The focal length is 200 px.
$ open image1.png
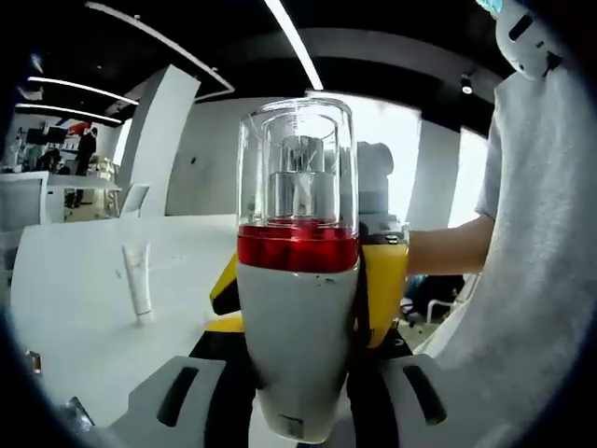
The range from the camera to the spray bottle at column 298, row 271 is 0.06 meters.
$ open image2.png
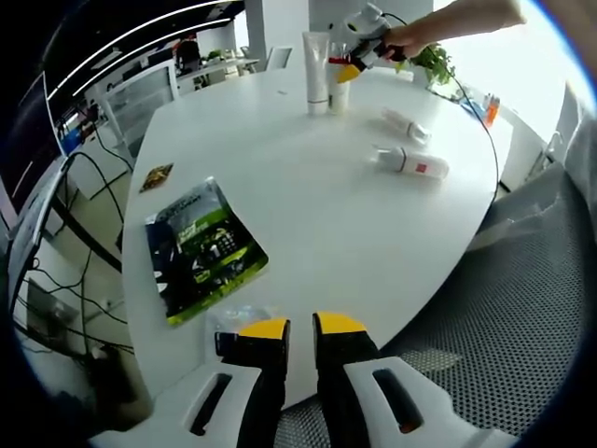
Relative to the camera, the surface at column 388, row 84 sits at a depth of 0.65 meters.
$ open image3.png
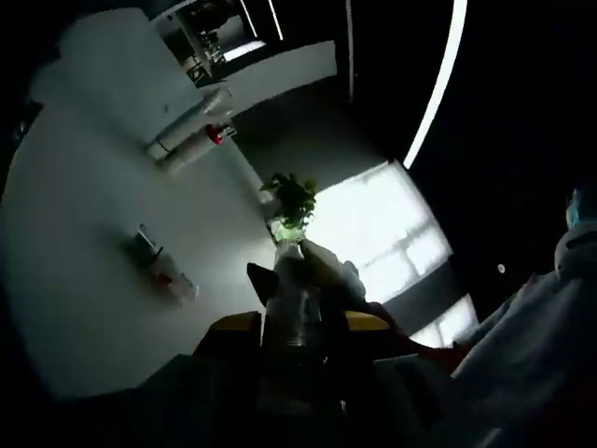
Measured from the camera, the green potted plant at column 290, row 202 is 1.20 meters away.
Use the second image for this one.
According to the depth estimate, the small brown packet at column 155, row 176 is 0.27 meters from the camera.
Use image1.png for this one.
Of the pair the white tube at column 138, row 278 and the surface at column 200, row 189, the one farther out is the surface at column 200, row 189.
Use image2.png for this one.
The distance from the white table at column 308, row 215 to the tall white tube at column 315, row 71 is 0.29 meters.
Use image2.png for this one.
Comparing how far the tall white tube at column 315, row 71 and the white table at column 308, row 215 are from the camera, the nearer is the white table.
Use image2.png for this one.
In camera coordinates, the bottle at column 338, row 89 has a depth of 0.33 meters.
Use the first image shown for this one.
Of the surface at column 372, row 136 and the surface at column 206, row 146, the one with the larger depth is the surface at column 206, row 146.
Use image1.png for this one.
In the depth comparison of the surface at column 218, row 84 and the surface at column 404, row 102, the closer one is the surface at column 404, row 102.
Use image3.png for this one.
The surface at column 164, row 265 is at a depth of 0.19 meters.
